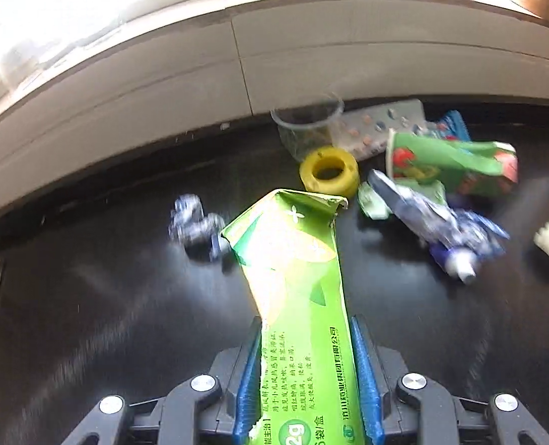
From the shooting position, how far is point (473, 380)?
0.613ft

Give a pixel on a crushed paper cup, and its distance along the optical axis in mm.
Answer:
[452,163], 242 mm

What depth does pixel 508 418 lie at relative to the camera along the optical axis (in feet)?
0.151

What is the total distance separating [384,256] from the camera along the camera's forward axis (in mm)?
264

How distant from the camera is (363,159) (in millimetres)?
331

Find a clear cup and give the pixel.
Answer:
(309, 122)

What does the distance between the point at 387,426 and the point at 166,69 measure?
1.082ft

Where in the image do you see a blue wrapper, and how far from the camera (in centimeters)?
(434, 223), 23.4 centimeters

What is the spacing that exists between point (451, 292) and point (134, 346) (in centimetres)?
29.1

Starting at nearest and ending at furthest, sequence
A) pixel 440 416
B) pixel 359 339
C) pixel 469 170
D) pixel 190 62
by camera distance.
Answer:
pixel 440 416, pixel 359 339, pixel 469 170, pixel 190 62

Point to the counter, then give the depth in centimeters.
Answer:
(77, 333), 26.5 centimeters

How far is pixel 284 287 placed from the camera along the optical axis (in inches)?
4.00

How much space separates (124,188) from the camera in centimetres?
37.0

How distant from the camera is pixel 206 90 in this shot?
1.001 ft

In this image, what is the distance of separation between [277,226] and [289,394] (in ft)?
0.206

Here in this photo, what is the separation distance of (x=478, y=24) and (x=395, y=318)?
337mm

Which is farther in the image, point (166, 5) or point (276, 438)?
point (166, 5)

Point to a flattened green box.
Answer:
(298, 324)

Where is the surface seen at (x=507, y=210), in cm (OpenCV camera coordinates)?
(25.2, -1.8, 26.8)

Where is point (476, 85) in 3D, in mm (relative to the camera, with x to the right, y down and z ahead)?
(258, -189, 315)

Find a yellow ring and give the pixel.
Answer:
(329, 170)

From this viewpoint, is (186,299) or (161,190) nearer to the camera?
(186,299)

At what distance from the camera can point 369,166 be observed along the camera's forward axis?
1.067 feet
